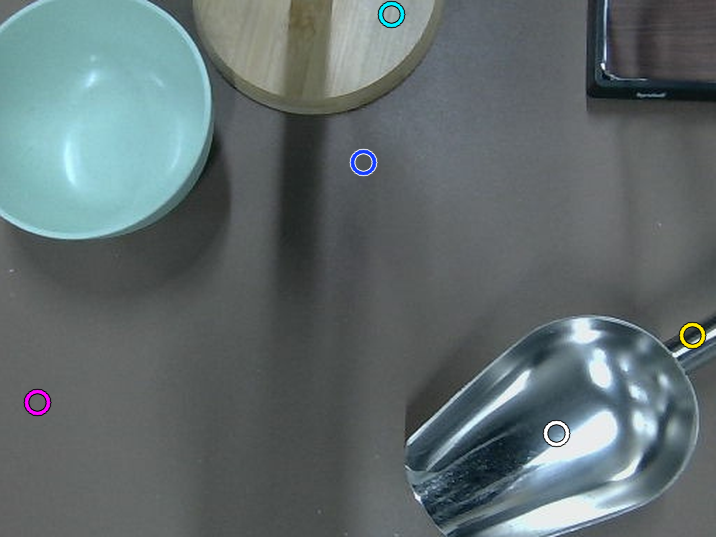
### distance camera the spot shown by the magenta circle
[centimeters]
approx. 37.0 cm

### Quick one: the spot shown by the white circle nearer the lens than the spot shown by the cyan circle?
yes

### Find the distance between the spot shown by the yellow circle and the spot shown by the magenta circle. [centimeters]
approx. 35.4 cm

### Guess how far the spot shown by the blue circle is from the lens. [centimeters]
approx. 38.0 cm

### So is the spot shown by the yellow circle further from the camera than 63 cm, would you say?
no

